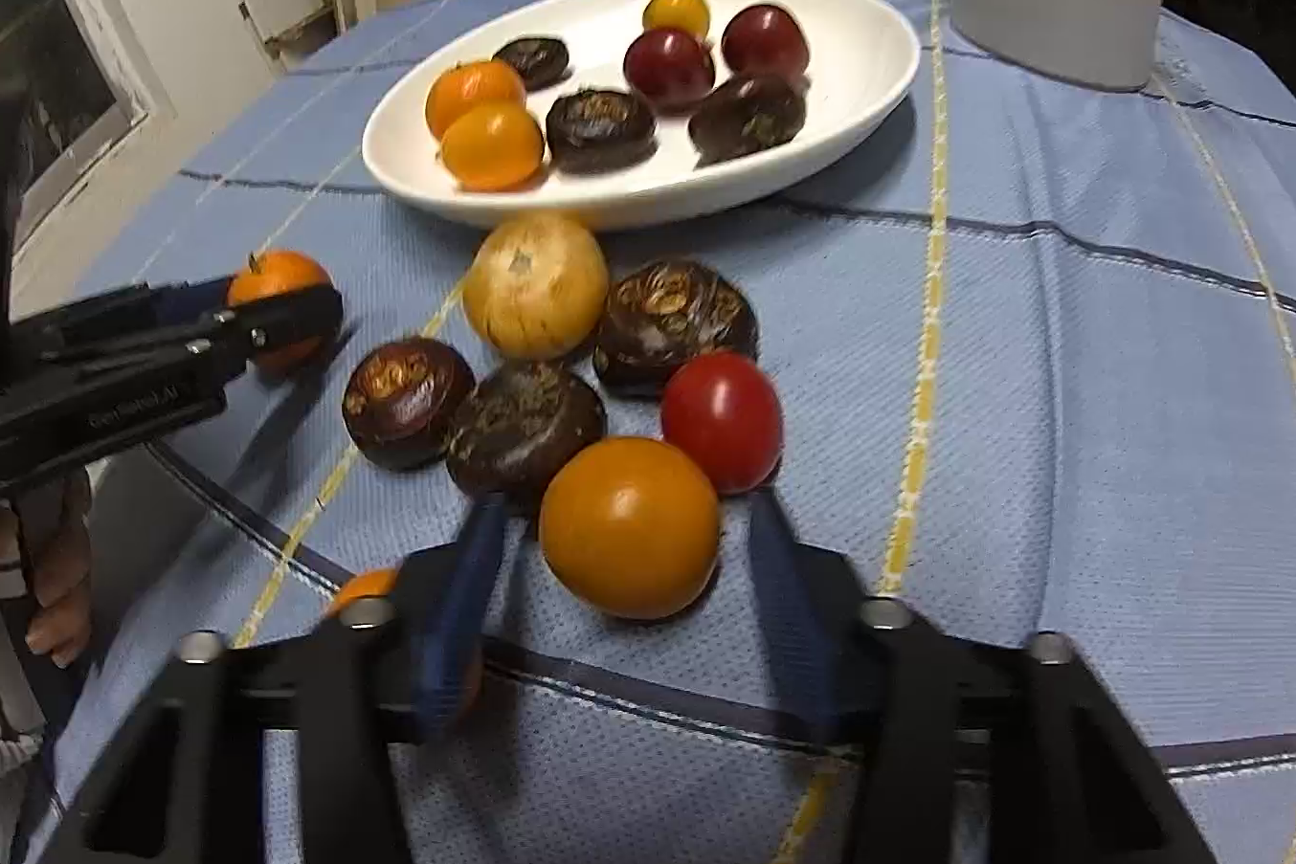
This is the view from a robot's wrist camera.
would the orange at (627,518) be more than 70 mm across No.
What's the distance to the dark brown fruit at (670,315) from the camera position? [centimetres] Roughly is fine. It's 15 cm away.
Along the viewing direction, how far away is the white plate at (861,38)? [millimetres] About 237 mm from the camera.
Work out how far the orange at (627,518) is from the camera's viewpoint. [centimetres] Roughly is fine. Roughly 10 cm.
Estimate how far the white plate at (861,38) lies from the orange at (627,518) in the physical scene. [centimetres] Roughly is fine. Somewhere around 25 cm.
